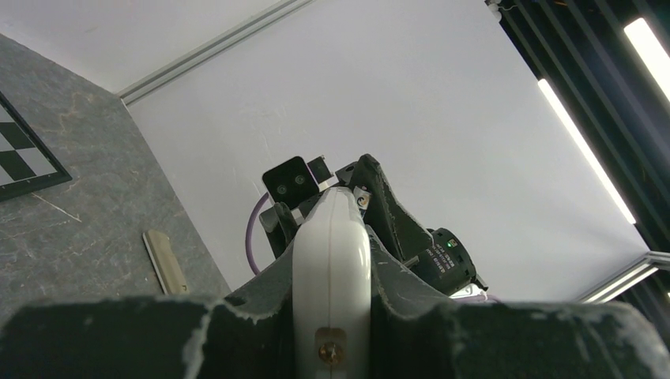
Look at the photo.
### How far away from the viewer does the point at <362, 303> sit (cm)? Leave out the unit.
7.7

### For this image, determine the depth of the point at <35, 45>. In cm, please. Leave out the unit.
58.8

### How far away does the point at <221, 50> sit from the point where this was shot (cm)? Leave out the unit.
86.1

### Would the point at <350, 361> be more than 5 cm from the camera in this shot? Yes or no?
yes

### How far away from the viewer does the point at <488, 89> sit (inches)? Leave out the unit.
34.5

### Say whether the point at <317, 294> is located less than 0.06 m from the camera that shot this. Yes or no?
no

